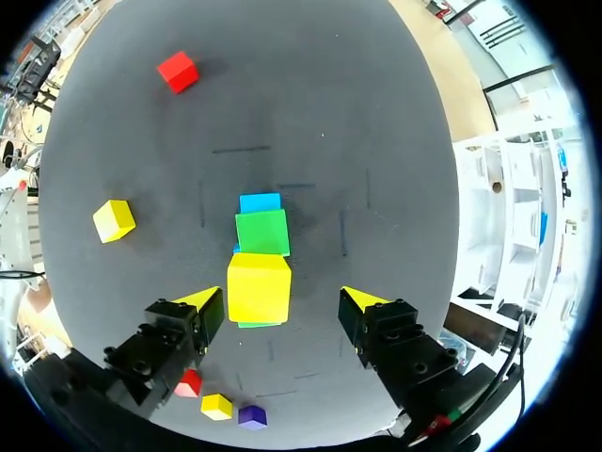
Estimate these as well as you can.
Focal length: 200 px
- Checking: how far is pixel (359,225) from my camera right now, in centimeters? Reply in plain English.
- From the lens, pixel (359,225) is about 19.0 centimeters away.
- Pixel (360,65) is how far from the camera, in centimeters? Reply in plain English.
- Pixel (360,65) lies at roughly 18.2 centimeters from the camera.
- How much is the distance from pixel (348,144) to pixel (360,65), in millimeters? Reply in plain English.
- In the real scene, pixel (348,144) and pixel (360,65) are separated by 122 millimeters, point to point.
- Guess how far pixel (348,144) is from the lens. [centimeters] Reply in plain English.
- The range from the camera to pixel (348,144) is 18.4 centimeters.
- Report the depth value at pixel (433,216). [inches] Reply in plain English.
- Pixel (433,216) is at a depth of 8.2 inches.
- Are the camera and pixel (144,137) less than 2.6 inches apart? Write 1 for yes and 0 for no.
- 0
